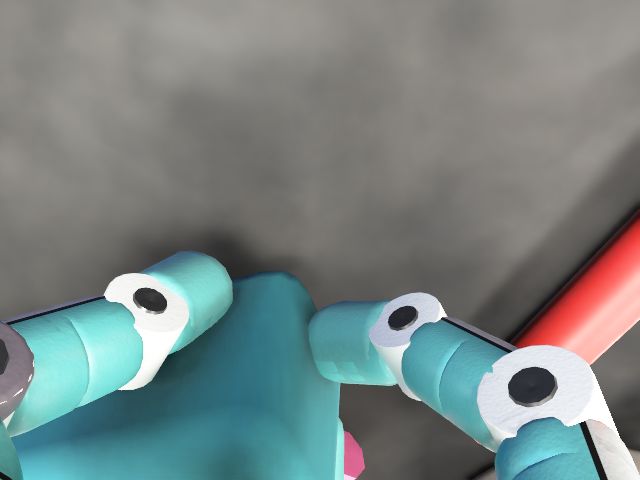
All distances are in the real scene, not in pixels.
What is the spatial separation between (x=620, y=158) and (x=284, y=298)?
0.077 metres

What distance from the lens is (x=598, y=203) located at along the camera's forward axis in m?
0.123

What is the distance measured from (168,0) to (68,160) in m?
0.041

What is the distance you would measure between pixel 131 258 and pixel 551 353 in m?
0.095

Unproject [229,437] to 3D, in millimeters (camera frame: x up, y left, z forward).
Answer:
(-29, 13, 80)

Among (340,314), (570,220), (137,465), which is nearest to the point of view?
(137,465)

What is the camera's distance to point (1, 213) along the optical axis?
0.407ft

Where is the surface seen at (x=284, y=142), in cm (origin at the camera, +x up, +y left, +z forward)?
(2.1, 0.7, 11.6)

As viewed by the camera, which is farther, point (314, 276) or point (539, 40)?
point (314, 276)

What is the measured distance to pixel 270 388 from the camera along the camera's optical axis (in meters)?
0.087

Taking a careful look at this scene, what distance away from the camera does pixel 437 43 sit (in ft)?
0.350

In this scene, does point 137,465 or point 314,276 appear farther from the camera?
point 314,276

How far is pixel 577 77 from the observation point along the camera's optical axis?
0.110 metres

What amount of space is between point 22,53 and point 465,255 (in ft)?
0.337

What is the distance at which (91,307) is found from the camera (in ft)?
0.262

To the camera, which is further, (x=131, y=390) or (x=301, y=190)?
(x=301, y=190)

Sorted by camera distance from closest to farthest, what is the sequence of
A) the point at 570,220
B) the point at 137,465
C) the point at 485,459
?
the point at 137,465 < the point at 570,220 < the point at 485,459

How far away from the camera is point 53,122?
0.114 metres

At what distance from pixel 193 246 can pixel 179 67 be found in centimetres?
4.0

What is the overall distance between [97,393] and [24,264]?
67 mm

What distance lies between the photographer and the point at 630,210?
0.406ft

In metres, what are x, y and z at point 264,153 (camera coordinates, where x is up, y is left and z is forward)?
(0.018, 0.012, 0.117)

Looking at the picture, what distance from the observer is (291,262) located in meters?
0.130
